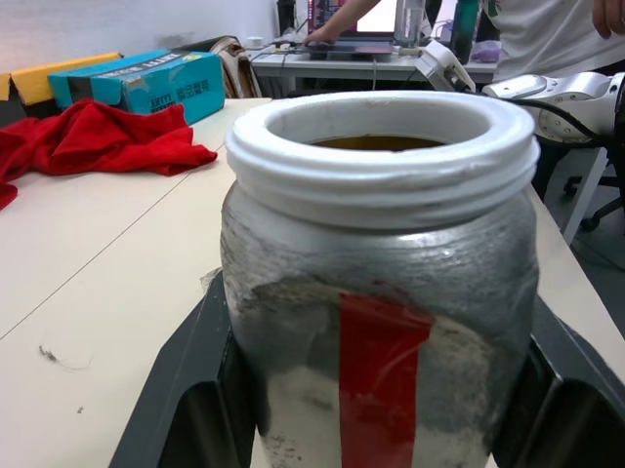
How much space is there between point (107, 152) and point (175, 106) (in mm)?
137

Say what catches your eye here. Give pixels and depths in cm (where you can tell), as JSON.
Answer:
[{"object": "person", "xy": [528, 28], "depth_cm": 92.0}, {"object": "jar", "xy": [382, 292]}]

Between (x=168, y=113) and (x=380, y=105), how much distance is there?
0.603 meters

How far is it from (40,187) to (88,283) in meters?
0.257

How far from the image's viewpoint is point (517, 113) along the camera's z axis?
0.061m

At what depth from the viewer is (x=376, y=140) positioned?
0.071 meters

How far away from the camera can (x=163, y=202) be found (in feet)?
1.442

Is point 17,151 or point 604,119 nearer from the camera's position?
point 604,119

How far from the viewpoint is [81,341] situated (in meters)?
0.261

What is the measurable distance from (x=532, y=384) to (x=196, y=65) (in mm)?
784

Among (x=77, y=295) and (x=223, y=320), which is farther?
(x=77, y=295)

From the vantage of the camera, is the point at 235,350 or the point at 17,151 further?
the point at 17,151

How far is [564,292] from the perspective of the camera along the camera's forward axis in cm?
29.6

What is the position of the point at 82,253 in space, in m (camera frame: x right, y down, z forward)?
(-0.214, 0.017, 0.357)

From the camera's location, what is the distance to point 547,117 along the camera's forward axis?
1.193 feet

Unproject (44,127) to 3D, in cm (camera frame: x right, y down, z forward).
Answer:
(-39.1, -15.8, 55.7)

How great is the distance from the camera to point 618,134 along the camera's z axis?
1.064ft

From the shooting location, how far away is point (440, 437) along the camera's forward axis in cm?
6.1
